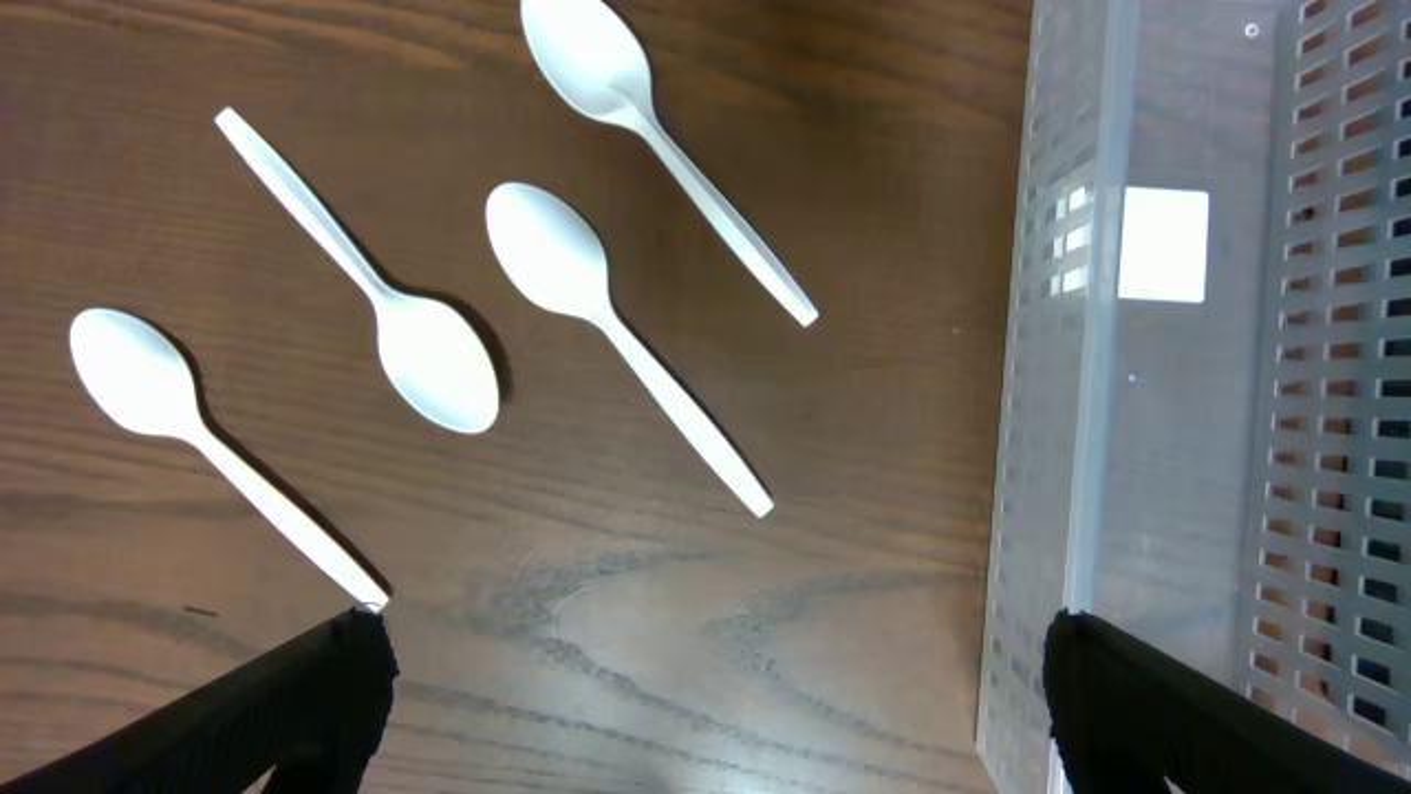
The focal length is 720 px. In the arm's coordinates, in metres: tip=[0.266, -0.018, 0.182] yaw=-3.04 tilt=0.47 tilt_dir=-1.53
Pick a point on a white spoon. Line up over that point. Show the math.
White spoon: at (135, 373)
Going straight down, the gripper lands at: (693, 489)
Error right in the picture ≈ -0.225 m
Error up in the picture ≈ 0.044 m
Picture right, in the arm's axes = (cos(yaw), sin(yaw)) = (cos(-3.04), sin(-3.04)) = (-0.995, -0.101)
Picture up, in the arm's axes = (-sin(yaw), cos(yaw)) = (0.101, -0.995)
Move = error right × picture right + error up × picture up = -0.225 × (-0.995, -0.101) + 0.044 × (0.101, -0.995) = (0.228, -0.021) m
New position = tip + move = (0.266, -0.018) + (0.228, -0.021) = (0.494, -0.039) m
Distance to move = √(0.228² + (-0.021)²) = 0.229 m
Lined up already (within 0.02 m)? 0.229 ≥ 0.02, so no
